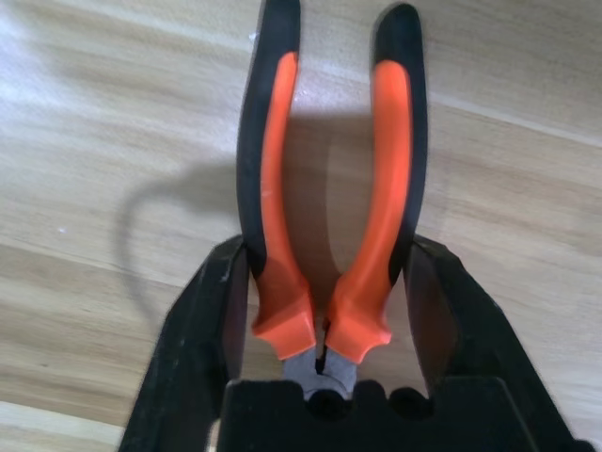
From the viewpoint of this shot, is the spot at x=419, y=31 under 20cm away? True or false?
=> True
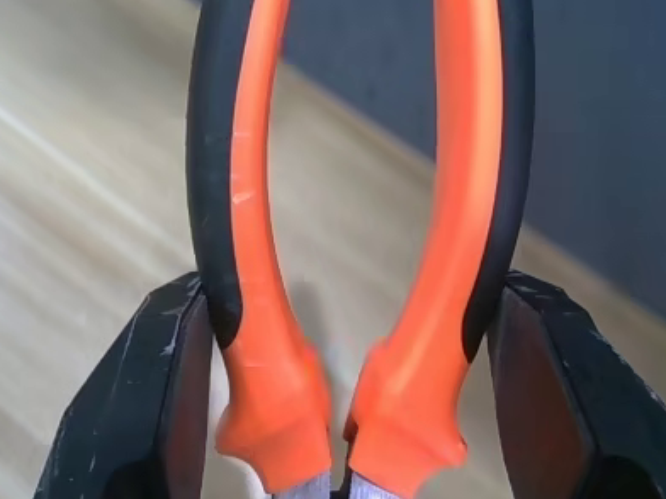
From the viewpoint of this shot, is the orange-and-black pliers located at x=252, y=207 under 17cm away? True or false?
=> True
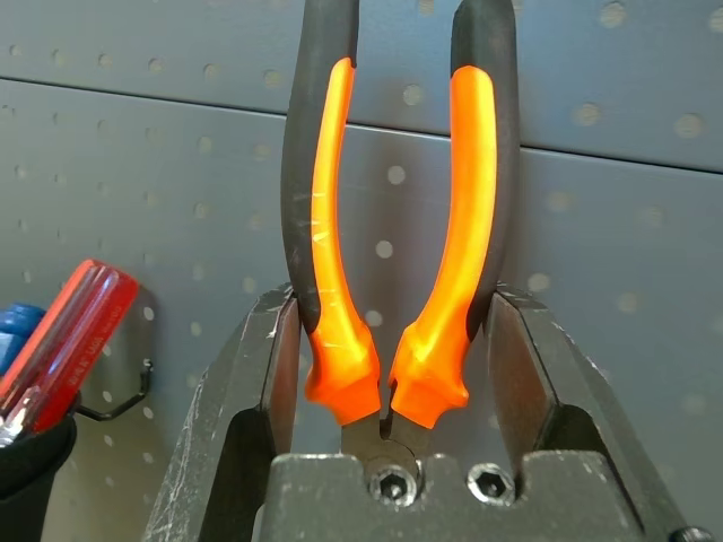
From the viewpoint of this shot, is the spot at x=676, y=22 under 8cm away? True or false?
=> False
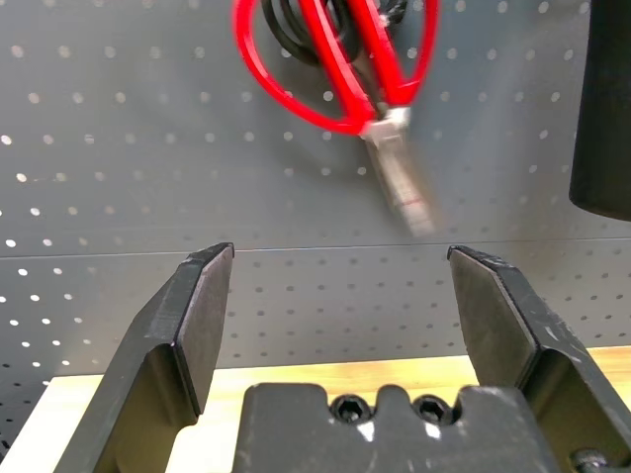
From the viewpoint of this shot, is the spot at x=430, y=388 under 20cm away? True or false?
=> False
